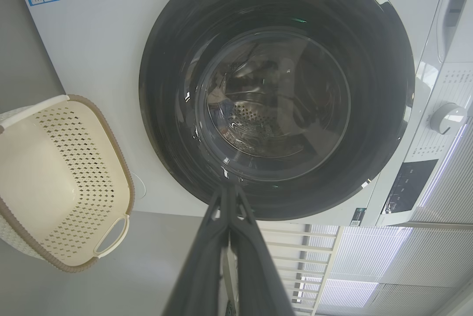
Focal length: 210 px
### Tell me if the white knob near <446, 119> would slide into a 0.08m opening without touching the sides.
yes

